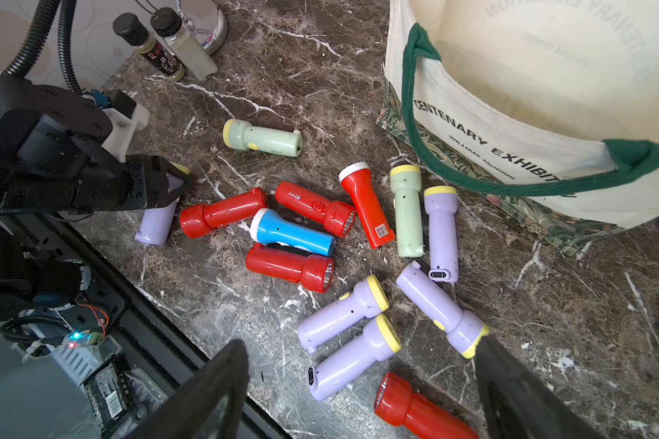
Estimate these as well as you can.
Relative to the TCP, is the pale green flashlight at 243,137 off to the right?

No.

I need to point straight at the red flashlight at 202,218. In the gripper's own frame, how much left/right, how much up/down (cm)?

23.6 to the left, 10.3 down

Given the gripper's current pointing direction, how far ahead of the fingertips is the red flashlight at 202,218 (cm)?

27.0

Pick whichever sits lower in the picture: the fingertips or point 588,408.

Point 588,408.

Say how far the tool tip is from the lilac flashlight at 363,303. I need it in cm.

24.7

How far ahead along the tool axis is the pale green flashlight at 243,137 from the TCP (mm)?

354

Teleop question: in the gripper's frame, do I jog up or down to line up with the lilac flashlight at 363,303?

down

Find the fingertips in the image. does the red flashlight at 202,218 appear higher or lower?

Higher.

